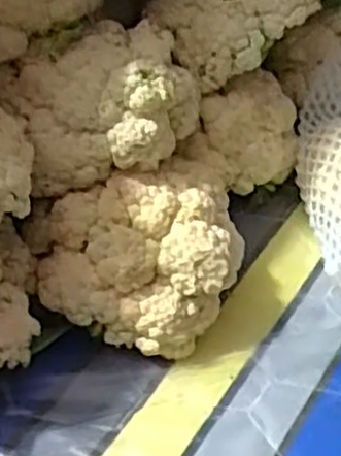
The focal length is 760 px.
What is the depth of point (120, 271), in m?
0.563
